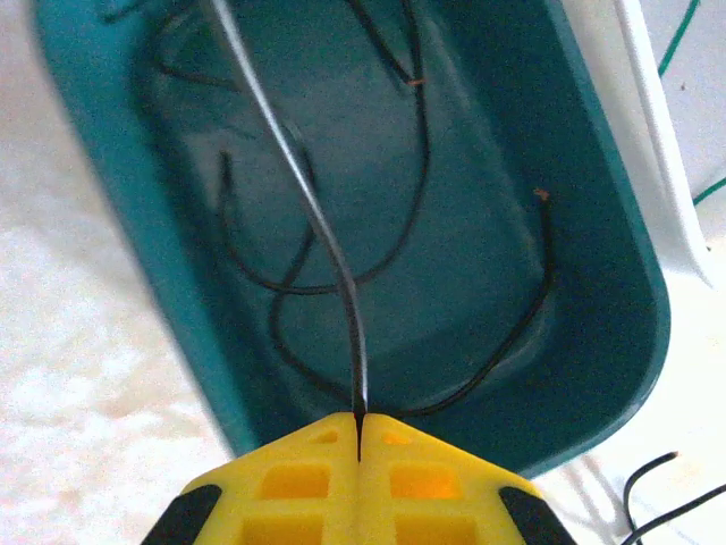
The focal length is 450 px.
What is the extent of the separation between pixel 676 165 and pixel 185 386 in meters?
0.224

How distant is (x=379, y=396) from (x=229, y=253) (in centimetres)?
9.9

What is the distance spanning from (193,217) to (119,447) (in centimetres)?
12.1

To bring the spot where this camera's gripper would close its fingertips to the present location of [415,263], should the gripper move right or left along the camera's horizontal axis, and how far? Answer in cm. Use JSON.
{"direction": "right", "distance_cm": 2.8}

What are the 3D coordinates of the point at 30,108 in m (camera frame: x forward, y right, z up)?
(0.204, -0.150, 0.077)

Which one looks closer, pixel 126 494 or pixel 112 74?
pixel 112 74

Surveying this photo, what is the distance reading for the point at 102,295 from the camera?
212mm

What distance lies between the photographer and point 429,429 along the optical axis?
207 millimetres

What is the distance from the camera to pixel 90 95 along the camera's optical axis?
15.3cm

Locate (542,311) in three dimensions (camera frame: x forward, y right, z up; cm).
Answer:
(21.5, 9.0, -1.7)

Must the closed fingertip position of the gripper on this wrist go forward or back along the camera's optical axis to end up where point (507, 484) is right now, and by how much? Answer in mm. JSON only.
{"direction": "back", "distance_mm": 29}

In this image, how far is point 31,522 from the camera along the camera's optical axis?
0.723 feet

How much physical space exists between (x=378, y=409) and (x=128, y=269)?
0.452 feet

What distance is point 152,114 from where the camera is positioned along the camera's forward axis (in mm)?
195

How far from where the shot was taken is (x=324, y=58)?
0.203m

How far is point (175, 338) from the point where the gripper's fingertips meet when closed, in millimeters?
84

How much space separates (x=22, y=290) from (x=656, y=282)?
27.0 cm

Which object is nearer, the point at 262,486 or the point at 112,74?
the point at 262,486

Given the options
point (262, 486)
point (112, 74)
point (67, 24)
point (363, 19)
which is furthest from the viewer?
point (363, 19)

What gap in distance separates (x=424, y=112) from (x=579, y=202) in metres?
0.080

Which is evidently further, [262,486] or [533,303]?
[533,303]

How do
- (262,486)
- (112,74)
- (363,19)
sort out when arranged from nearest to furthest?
(262,486) → (112,74) → (363,19)

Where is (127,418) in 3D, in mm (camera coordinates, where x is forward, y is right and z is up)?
(218, -112, -70)

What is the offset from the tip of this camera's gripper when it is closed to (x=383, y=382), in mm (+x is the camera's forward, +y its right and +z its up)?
(124, 13, -17)

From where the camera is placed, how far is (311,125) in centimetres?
20.6

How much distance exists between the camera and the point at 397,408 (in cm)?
21.9

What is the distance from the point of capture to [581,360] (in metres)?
0.189
